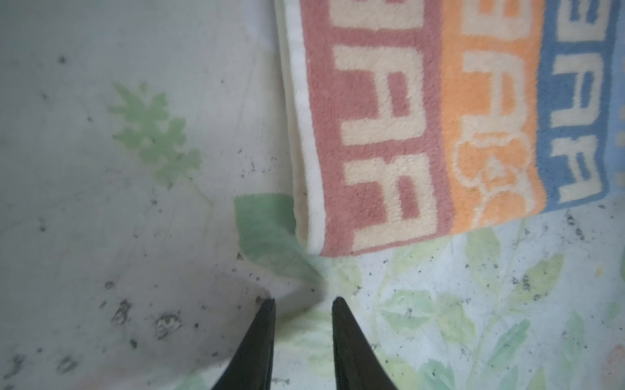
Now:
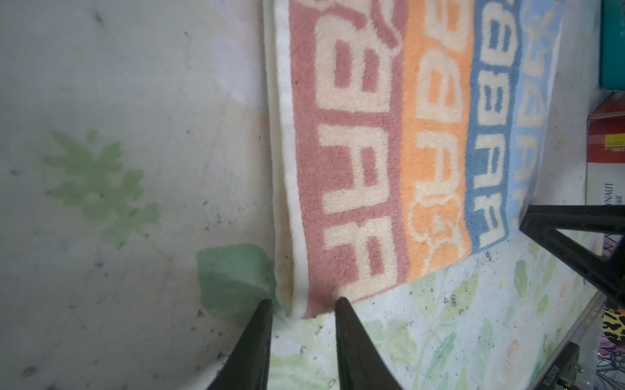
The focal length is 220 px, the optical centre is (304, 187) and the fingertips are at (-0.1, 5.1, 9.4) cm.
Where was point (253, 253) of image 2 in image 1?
[286, 203]
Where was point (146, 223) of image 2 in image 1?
[190, 167]
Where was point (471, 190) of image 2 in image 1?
[547, 129]
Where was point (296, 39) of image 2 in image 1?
out of view
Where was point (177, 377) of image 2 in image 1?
[221, 312]
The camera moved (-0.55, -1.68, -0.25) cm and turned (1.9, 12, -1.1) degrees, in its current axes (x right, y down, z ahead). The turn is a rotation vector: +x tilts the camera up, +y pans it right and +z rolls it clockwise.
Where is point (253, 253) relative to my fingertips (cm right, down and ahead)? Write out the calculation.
Same point in image 1: (286, 203)
Lens distortion: small, but non-square pixels can throw off triangulation
Depth by eye ≈ 9.2 cm
Right of the camera ≈ -2.2 cm
Down from the camera ≈ 2.6 cm
Offset = (right, down, depth) - fingertips = (-2.2, 2.6, 9.2) - (-0.1, 5.1, 9.4) = (-2.1, -2.5, -0.2) cm
If I closed now, would that point be between the fingertips? no
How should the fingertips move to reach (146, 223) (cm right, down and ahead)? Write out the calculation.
Same point in image 1: (190, 167)
Lens distortion: small
Corrected for the turn = (190, 167) rotated by (-1.9, -12, 1.1) degrees = (124, 169)
Disparity in y = 169 - 223 = -54 px
Pixels from centre = 169 - 187 = -18 px
Depth = (focal length × move down - pixels from centre × move ahead) / disparity = (220 × (-1.68) - (-18) × (-0.25)) / (-54) = (-369.6 - 4.5) / (-54) = -374.1 / (-54) = 6.9 cm
Right of the camera = (x - centre x) × depth / focal length = (146 - 304) × 6.9 / 220 = -5.0 cm
Down from the camera = (y - centre y) × depth / focal length = (223 - 187) × 6.9 / 220 = 1.1 cm
Offset = (right, down, depth) - fingertips = (-5.0, 1.1, 6.9) - (-0.1, 5.1, 9.4) = (-4.9, -4.0, -2.5) cm
If I closed now, would that point be between the fingertips? no
